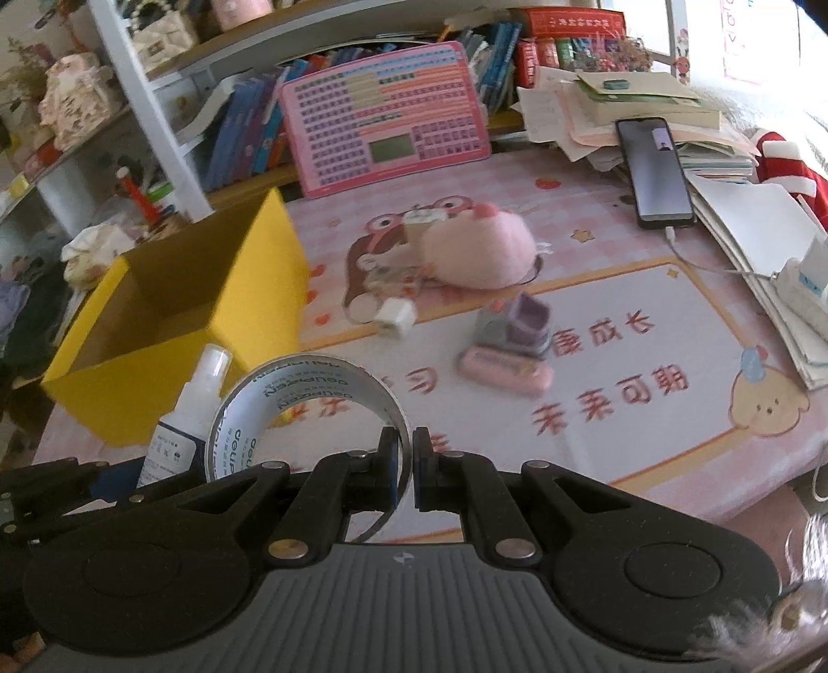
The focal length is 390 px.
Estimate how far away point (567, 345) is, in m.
0.298
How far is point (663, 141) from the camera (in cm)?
35.1
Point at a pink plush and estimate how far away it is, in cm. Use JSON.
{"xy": [478, 251], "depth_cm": 31.3}
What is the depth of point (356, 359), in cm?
34.0
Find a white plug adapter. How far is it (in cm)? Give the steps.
Pixel: (396, 316)
Edge pixels: (386, 333), (407, 298)
Size in pixels = √((407 − 386)² + (333 − 298)²) = 41 px
Actual size ≈ 3.5 cm
Distance from the camera = focal length × actual size ÷ size in pixels = 390 × 3.5 ÷ 41 = 33.3 cm
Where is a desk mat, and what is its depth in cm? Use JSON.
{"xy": [621, 310], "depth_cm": 30.6}
